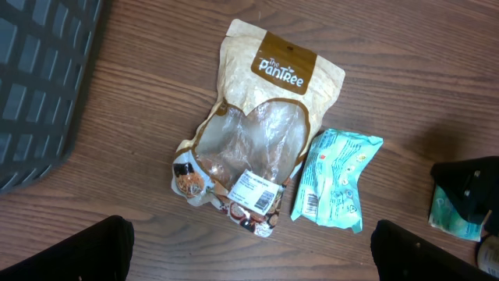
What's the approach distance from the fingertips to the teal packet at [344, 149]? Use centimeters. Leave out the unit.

18.2

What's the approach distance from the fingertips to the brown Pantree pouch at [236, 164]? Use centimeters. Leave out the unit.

16.6

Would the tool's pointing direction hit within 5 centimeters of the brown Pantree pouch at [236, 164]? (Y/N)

N

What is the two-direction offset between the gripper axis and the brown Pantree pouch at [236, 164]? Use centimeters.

left 1.4, down 7.2

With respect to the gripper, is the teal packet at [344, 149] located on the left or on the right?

right

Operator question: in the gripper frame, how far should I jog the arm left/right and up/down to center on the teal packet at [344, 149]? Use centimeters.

right 10.6, down 6.2

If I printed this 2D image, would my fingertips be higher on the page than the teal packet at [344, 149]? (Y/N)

N

